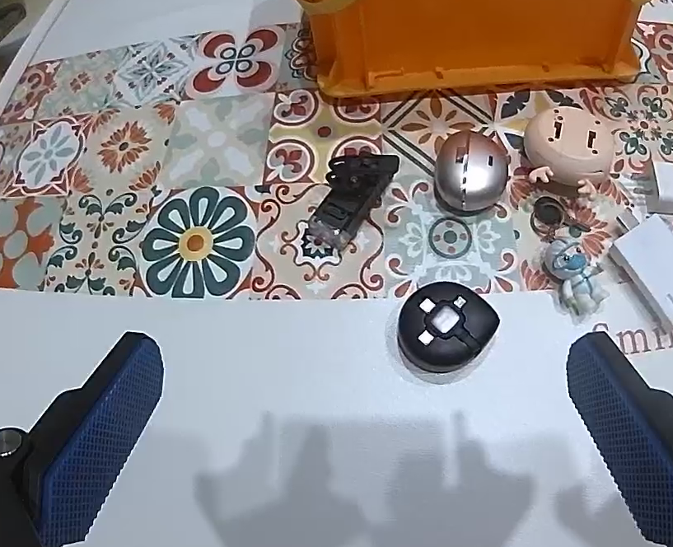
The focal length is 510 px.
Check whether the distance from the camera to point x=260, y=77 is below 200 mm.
Nope

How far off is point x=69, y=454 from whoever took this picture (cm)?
7.6

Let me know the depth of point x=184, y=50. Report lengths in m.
0.468

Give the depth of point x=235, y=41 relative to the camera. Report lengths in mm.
462

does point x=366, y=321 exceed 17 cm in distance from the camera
Yep

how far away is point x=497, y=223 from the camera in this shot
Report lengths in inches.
13.5

